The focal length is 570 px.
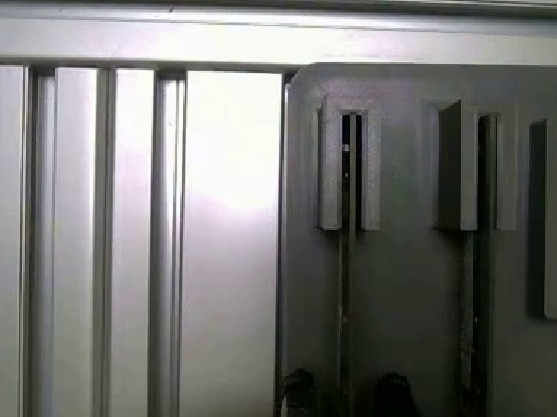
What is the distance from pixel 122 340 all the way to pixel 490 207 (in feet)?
0.380

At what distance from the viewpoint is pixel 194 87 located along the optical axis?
0.584 ft

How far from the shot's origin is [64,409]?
17.8 cm

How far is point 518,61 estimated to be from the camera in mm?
176

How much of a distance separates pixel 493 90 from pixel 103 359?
144 mm

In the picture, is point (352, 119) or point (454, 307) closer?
point (352, 119)

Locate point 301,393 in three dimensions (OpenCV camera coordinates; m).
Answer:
(0.006, 0.047, 0.144)

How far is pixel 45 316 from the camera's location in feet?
0.589

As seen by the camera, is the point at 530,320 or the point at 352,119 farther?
the point at 530,320

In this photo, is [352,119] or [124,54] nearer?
[352,119]

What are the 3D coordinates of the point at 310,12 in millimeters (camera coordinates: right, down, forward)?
(10, -61, 181)

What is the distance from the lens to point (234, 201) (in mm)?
177

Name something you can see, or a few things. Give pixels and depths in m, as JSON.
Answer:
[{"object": "holder", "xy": [406, 305], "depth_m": 0.168}, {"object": "ram", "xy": [345, 305], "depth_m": 0.165}]

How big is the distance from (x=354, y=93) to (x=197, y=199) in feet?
0.187

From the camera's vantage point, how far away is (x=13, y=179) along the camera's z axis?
179mm

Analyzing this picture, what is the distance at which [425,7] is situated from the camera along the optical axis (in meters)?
0.179

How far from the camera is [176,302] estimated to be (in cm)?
17.9
